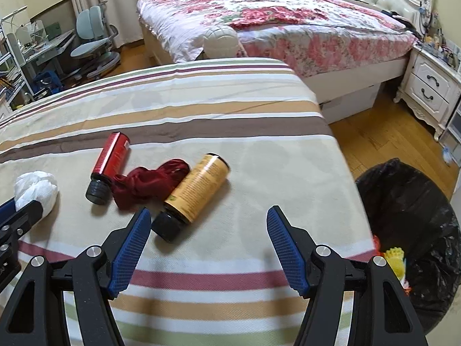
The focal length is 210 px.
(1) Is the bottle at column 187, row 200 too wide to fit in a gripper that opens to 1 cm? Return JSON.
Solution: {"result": true}
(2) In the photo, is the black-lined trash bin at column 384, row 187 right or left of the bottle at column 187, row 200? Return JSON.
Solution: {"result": "right"}
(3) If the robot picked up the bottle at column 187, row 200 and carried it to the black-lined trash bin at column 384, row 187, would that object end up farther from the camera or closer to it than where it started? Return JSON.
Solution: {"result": "farther"}
